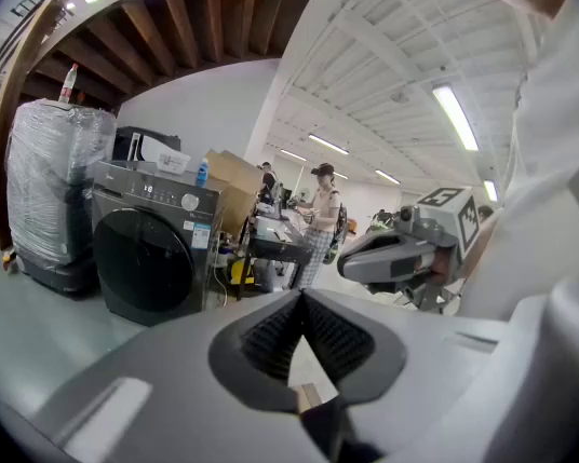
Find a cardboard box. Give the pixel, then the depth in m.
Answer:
(229, 175), 1.306 m

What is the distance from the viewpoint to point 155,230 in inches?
20.76

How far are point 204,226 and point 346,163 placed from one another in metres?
5.38

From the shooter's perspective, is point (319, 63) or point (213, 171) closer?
point (213, 171)

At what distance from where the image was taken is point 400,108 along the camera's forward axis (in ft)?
5.58

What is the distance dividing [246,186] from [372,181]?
17.672ft

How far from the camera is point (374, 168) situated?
4717 millimetres

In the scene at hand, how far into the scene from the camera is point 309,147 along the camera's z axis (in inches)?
179.29

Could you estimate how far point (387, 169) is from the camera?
4.52 m

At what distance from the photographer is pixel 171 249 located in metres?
0.57

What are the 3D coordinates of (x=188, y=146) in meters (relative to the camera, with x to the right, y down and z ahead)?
(-1.209, -0.978, 1.596)

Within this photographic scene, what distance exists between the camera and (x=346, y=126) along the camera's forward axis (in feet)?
9.02

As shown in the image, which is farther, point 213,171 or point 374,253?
point 213,171

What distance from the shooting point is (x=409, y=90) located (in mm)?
1104

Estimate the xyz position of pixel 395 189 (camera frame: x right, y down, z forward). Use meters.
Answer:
(4.003, -1.512, 5.300)

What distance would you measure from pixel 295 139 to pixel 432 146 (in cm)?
356.7

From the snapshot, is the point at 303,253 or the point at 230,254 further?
the point at 230,254

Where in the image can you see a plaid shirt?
(323, 212)

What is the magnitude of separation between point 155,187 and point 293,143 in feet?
15.80

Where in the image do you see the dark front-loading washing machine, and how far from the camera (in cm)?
(151, 249), 54.5 cm
